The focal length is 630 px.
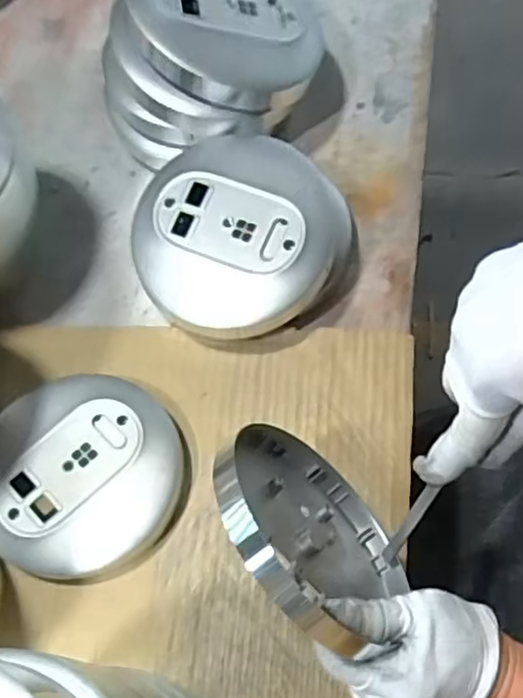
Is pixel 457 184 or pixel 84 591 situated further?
pixel 457 184

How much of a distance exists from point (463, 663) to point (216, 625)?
0.155 m

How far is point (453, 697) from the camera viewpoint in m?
0.276

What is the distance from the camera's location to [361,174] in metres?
0.527

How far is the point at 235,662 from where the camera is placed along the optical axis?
0.345 meters

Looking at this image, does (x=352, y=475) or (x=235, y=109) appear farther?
(x=235, y=109)

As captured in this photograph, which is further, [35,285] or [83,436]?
[35,285]

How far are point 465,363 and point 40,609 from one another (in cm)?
29.4

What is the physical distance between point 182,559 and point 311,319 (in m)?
0.187

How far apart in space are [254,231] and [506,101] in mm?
1246

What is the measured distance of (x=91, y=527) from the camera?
1.266ft

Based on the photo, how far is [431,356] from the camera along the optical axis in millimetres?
1209

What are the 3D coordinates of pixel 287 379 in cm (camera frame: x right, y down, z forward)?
(1.8, 2.6, 44.2)

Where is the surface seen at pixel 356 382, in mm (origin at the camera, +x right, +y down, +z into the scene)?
(64, 26, 432)

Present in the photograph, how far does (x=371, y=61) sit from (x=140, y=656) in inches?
19.47

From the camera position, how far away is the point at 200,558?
1.262 ft

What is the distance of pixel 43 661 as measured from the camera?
0.254m

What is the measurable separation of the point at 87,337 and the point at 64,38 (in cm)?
29.3

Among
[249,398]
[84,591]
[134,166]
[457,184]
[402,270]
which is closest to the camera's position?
[84,591]

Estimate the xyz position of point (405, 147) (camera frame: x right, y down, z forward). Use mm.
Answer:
(112, -142, 532)

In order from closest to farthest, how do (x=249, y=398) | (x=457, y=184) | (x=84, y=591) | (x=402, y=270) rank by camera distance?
(x=84, y=591)
(x=249, y=398)
(x=402, y=270)
(x=457, y=184)

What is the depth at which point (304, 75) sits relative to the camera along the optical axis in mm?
517

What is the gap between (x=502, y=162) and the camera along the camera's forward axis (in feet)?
4.639
